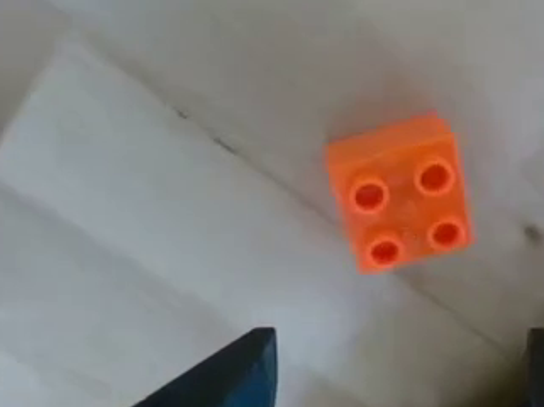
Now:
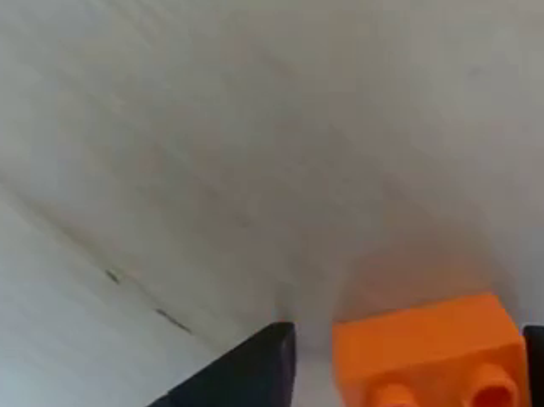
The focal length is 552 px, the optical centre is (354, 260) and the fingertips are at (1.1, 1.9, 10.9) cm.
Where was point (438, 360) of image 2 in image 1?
[395, 152]
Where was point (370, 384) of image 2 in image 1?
[350, 172]
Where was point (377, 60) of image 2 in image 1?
out of view
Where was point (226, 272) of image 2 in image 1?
[257, 107]
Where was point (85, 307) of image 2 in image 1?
[162, 138]
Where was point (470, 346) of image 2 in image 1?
[417, 142]
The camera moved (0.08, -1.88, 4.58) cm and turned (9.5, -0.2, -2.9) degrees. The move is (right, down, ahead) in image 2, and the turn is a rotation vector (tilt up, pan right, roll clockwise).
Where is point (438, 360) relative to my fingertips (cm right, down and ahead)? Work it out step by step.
Same point in image 1: (395, 152)
Lens distortion: small
Without the rotation = (395, 152) rotated by (-9.5, 0.2, 2.9) degrees = (399, 247)
Shift in y = 247 − 360 = -113 px
Pixels from centre = 247 − 260 = -13 px
Depth = (focal length × move down − pixels from centre × move ahead) ÷ shift = (552 × (-1.88) − (-13) × 4.58) ÷ (-113) = (-1037.76 − (-59.54)) ÷ (-113) = -978.22 ÷ (-113) = 8.7 cm
Right of the camera = (x − centre x) × depth ÷ focal length = (438 − 354) × 8.7 ÷ 552 = 1.3 cm
Down from the camera = (y − centre y) × depth ÷ focal length = (360 − 260) × 8.7 ÷ 552 = 1.6 cm
Offset = (right, down, depth) − fingertips = (1.3, 1.6, 8.7) − (1.1, 1.9, 10.9) = (0.2, -0.3, -2.2) cm
Would closing now pinch that exact spot? maybe
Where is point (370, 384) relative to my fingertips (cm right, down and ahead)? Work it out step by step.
Same point in image 1: (350, 172)
Lens distortion: small
Without the rotation = (350, 172) rotated by (-9.5, 0.2, 2.9) degrees = (354, 264)
Shift in y = 264 − 384 = -120 px
Pixels from centre = 264 − 260 = 4 px
Depth = (focal length × move down − pixels from centre × move ahead) ÷ shift = (552 × (-1.88) − 4 × 4.58) ÷ (-120) = (-1037.76 − 18.32) ÷ (-120) = -1056.08 ÷ (-120) = 8.8 cm
Right of the camera = (x − centre x) × depth ÷ focal length = (370 − 354) × 8.8 ÷ 552 = 0.3 cm
Down from the camera = (y − centre y) × depth ÷ focal length = (384 − 260) × 8.8 ÷ 552 = 2.0 cm
Offset = (right, down, depth) − fingertips = (0.3, 2.0, 8.8) − (1.1, 1.9, 10.9) = (-0.8, 0.1, -2.1) cm
Would closing now pinch that exact spot? yes
